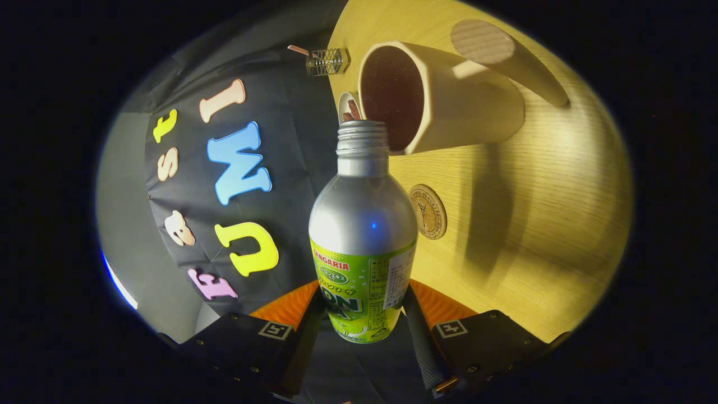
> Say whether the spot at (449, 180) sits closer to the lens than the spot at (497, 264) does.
no
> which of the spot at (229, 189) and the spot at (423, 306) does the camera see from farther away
the spot at (229, 189)
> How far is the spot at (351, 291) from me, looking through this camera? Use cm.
9.2cm
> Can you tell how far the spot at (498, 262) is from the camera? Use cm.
16.3cm
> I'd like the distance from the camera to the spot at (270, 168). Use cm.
65.0cm
